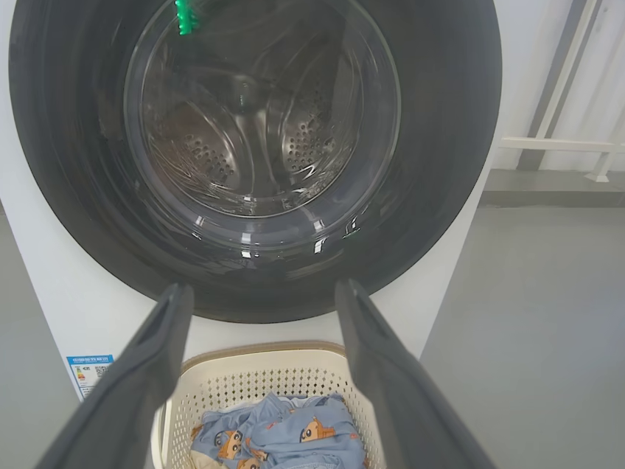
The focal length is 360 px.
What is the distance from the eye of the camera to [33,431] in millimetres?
510

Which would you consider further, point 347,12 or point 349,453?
point 349,453

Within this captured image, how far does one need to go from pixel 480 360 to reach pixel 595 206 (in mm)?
1068

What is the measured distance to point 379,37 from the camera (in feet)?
1.169

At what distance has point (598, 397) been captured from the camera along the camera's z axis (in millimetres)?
706

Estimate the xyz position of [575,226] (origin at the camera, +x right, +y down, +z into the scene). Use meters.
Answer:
(0.915, -0.028, 1.347)

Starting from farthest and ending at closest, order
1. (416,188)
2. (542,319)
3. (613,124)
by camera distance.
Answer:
(613,124), (542,319), (416,188)

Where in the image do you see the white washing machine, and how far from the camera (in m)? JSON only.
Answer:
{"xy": [23, 251], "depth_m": 0.392}

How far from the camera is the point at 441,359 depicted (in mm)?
748

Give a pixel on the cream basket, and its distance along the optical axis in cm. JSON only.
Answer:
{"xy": [259, 375], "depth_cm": 56.4}

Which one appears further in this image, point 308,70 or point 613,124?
point 613,124

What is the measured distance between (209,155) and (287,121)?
105 mm

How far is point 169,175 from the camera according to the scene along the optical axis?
0.412 m

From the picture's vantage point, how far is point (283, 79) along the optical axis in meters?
0.409

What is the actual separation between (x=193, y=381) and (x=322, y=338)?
0.670 ft

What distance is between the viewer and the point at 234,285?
45.1cm

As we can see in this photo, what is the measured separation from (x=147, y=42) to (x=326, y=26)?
180 mm

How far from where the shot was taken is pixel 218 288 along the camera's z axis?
1.467ft

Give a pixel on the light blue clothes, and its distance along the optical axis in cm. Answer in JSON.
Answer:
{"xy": [281, 442], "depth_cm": 45.3}

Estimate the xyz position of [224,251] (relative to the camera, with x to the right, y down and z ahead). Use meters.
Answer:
(-0.111, 0.021, 0.449)
